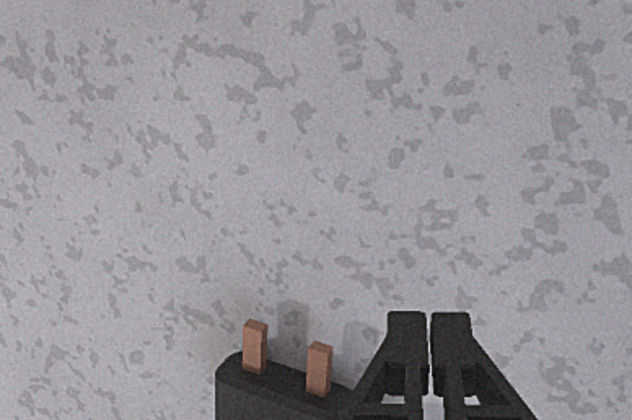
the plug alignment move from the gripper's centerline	2 inches left / 3 inches down
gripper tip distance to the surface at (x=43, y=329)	8 inches
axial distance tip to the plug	2 inches
